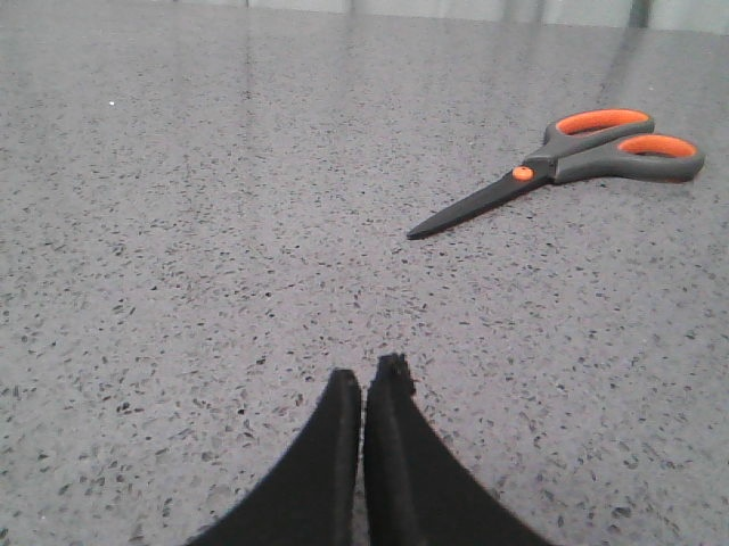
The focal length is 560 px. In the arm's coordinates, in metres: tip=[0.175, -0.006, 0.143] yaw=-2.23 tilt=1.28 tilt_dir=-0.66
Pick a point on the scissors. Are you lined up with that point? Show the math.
Scissors: at (570, 159)
Where the gripper would land, going straight down: (353, 510)
Offset right in the image: about 0.112 m
Offset up in the image: about 0.194 m
Image right, in the arm's axes = (cos(yaw), sin(yaw)) = (cos(-2.23), sin(-2.23)) = (-0.612, -0.790)
Image up, in the arm's axes = (-sin(yaw), cos(yaw)) = (0.790, -0.612)
Move = offset right * image right + offset up * image up = 0.112 * (-0.612, -0.790) + 0.194 * (0.790, -0.612) = (0.085, -0.207) m
Target = tip + move = (0.175, -0.006) + (0.085, -0.207) = (0.260, -0.213) m
Length of the move = sqrt(0.085^2 + (-0.207)^2) = 0.224 m
Lined up (within 0.02 m)? 0.224 >= 0.02, so no
